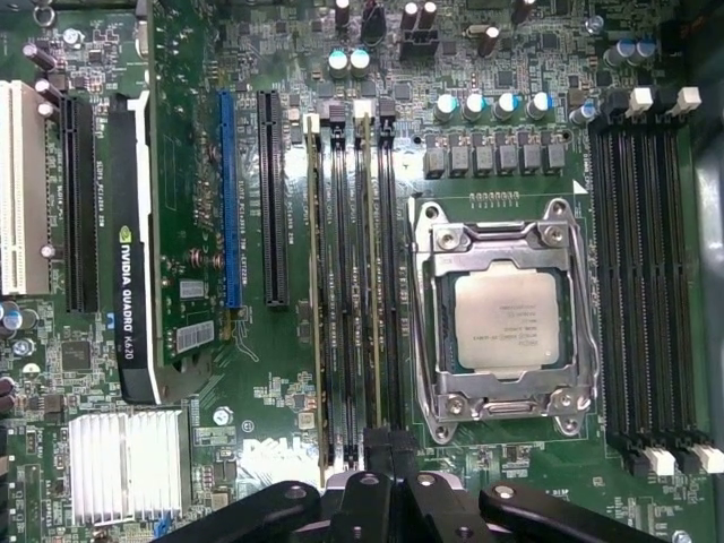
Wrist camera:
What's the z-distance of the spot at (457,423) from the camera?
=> 191 millimeters
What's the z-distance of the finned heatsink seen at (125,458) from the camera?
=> 179 millimeters
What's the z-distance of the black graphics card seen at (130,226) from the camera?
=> 123 millimeters
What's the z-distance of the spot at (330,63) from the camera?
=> 187 millimeters
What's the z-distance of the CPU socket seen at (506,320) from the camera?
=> 187 millimeters
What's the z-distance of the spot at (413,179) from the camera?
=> 195 millimeters
